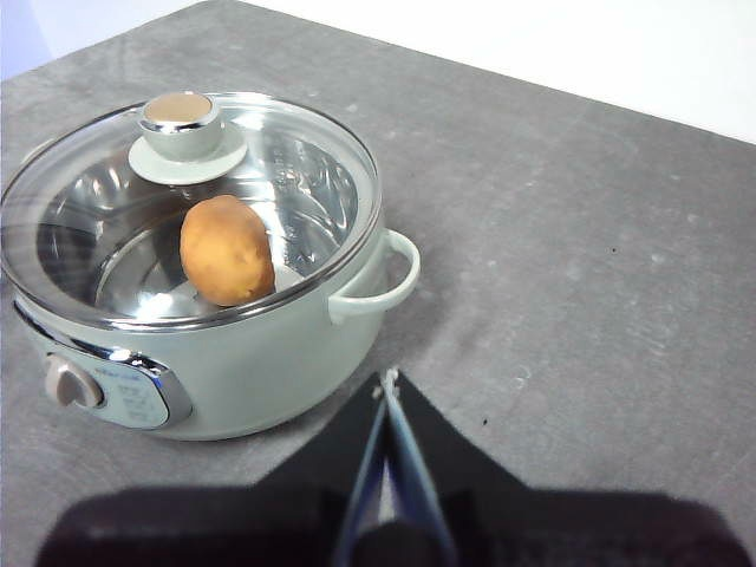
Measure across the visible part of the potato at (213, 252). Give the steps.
Physical size ≈ 6.0 cm
Edges: (181, 260), (267, 241)
Apparent size = √((267 - 181)² + (260 - 241)²) = 88 px
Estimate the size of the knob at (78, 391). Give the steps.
Physical size ≈ 3.2 cm
Edges: (47, 371), (97, 404)
Apparent size = √((97 - 47)² + (404 - 371)²) = 60 px
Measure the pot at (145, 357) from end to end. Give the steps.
Physical size ≈ 22.0 cm
Edges: (30, 331), (381, 196)
Apparent size = √((381 - 30)² + (331 - 196)²) = 376 px
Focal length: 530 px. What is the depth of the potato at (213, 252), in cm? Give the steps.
Distance from the camera = focal length · physical size / apparent size = 530 · 6.0 / 88 = 36.1 cm
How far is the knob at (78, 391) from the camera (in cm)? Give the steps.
Distance from the camera = focal length · physical size / apparent size = 530 · 3.2 / 60 = 28.3 cm
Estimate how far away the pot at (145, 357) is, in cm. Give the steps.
Distance from the camera = focal length · physical size / apparent size = 530 · 22.0 / 376 = 31.0 cm
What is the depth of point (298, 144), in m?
0.42
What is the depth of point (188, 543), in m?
0.05
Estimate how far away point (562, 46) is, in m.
0.71
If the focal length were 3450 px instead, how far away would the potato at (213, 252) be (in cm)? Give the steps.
Distance from the camera = focal length · physical size / apparent size = 3450 · 6.0 / 88 = 235.2 cm
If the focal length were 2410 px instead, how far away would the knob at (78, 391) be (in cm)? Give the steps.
Distance from the camera = focal length · physical size / apparent size = 2410 · 3.2 / 60 = 128.5 cm
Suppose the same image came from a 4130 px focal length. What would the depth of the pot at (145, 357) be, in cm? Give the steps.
Distance from the camera = focal length · physical size / apparent size = 4130 · 22.0 / 376 = 241.6 cm
